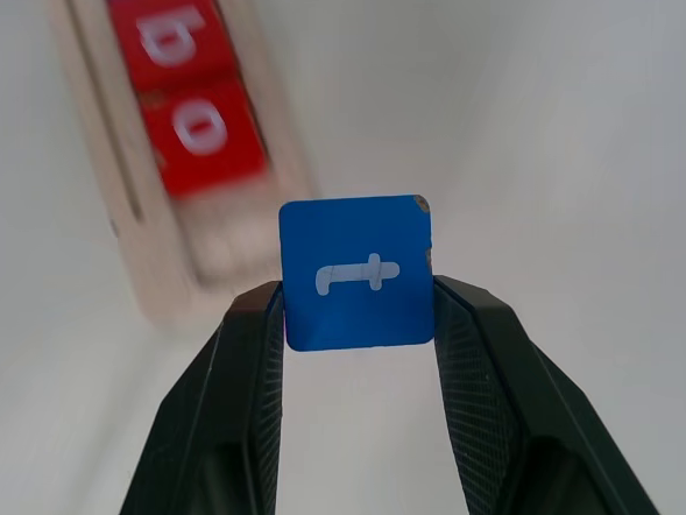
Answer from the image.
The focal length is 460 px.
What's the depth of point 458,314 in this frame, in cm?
~8.2 centimeters
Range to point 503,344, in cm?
~6.9 centimeters
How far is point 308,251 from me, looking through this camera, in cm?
~9.7 centimeters
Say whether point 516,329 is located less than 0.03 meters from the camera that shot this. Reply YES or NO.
NO
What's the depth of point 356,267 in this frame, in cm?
~9.5 centimeters
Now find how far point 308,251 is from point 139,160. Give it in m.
~0.069 meters
